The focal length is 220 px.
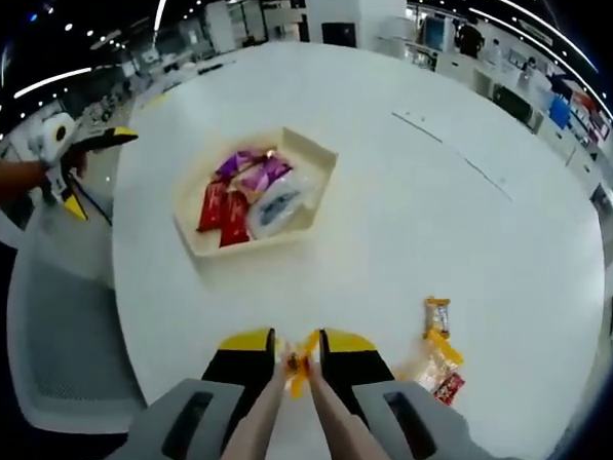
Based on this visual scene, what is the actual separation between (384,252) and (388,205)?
0.210ft

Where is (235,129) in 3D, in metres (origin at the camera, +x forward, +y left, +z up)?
(0.381, 0.138, 0.198)

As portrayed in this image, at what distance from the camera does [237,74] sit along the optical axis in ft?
2.212

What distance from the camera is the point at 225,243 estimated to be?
0.215m

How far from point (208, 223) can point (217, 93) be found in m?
0.558

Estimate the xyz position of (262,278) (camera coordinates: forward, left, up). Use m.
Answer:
(0.210, 0.044, -0.049)

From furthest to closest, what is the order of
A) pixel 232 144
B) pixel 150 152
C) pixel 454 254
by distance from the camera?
pixel 150 152
pixel 232 144
pixel 454 254

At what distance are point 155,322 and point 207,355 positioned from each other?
0.258 ft

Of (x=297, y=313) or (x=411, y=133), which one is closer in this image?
(x=297, y=313)

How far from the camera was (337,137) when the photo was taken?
1.104ft

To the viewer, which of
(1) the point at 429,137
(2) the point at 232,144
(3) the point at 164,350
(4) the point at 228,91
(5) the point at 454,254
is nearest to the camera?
(3) the point at 164,350

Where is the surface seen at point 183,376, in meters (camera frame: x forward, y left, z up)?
(0.154, 0.121, -0.145)

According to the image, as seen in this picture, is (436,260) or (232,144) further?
(232,144)

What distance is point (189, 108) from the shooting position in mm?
516

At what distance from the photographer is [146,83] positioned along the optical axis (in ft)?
10.809

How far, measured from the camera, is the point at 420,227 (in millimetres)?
229

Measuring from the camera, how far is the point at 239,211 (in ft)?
0.772

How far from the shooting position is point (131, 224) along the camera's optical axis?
270 mm

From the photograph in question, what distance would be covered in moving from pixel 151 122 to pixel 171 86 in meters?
0.467

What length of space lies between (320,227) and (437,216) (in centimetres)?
14.9

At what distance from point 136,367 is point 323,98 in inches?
23.29

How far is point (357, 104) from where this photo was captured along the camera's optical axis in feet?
1.349

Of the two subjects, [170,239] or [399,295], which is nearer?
[399,295]
